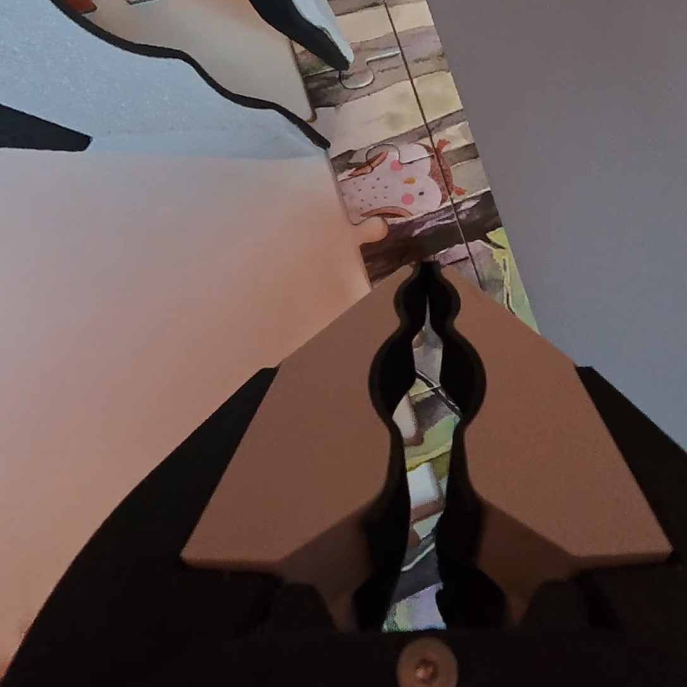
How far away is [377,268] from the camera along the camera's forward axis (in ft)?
0.503

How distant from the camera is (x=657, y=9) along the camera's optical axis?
0.151m

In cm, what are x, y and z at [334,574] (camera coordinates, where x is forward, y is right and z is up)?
(7.1, 0.0, -3.0)

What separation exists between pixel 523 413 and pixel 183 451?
5.5cm

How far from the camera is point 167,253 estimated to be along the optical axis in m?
0.156

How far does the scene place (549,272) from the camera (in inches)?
5.92

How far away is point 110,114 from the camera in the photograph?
0.108m

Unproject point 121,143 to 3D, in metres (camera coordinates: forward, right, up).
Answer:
(0.112, -0.043, 0.042)

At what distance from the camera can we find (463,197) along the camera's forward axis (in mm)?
153

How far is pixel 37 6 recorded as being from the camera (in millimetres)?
95

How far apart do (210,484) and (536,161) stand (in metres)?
0.134

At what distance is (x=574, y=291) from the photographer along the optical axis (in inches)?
5.90

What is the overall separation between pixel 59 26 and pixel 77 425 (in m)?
0.099

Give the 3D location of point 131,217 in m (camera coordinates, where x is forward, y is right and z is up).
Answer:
(0.157, -0.057, 0.037)

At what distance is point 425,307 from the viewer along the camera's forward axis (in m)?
0.128
